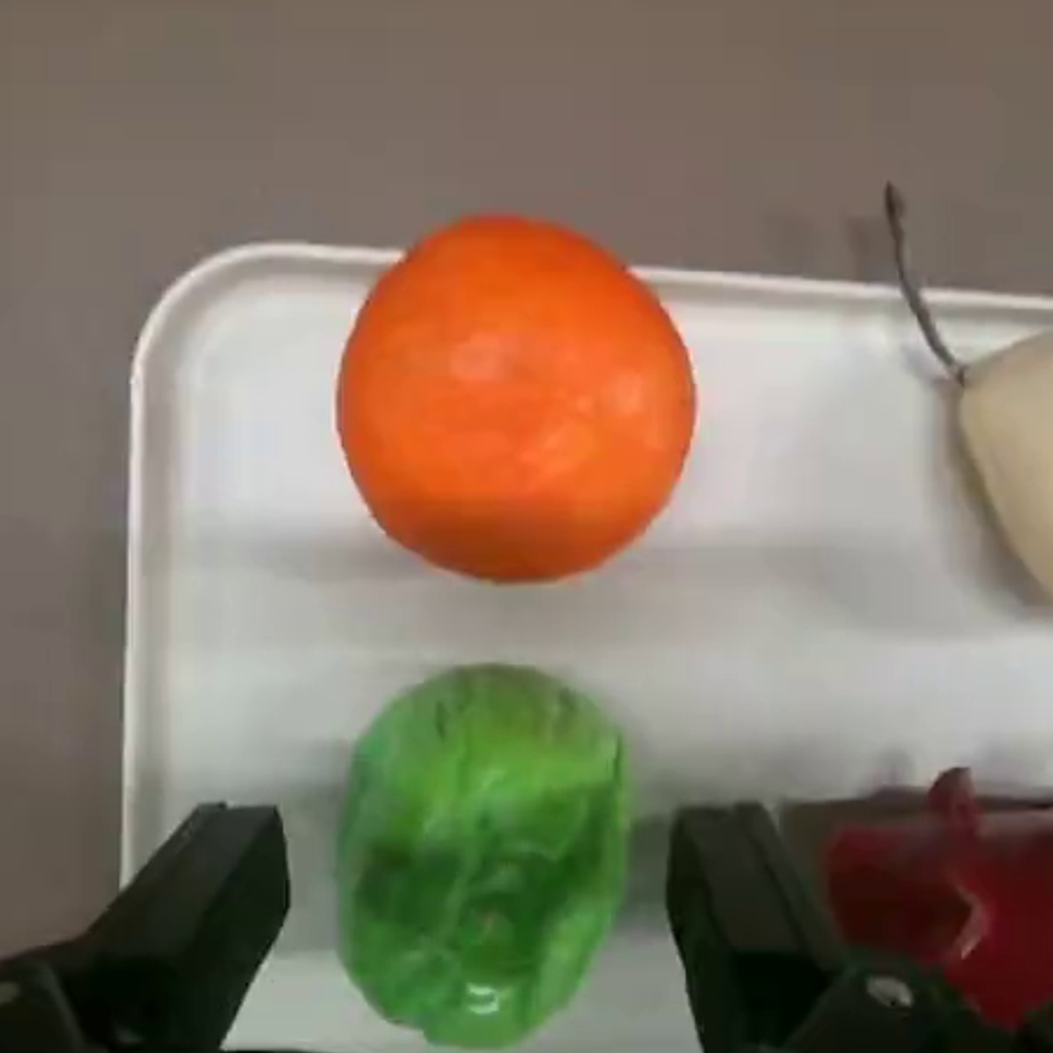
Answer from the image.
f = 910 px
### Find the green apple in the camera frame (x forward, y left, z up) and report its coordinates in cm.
(16.7, 1.1, -5.7)

